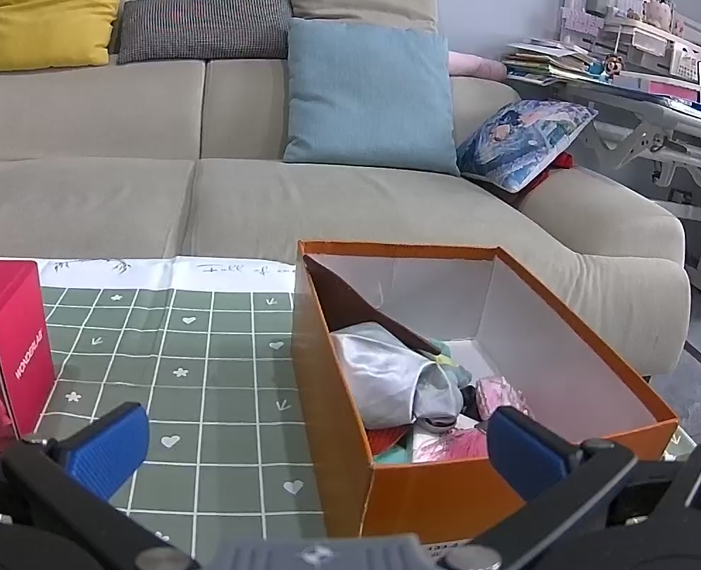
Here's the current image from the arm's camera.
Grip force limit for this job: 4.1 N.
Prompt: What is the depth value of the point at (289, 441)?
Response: 15.8 in

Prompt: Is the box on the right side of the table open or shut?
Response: It is open at the top.

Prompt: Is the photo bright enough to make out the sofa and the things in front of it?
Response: Yes, the scene is lit well enough to see them clearly.

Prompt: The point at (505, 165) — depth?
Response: 46.4 in

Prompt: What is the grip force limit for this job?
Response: The grip force limit is 4.1 N.

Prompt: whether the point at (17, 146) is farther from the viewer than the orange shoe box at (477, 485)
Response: yes

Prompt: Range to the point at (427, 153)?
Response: 49.8 in

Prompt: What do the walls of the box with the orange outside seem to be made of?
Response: Cardboard

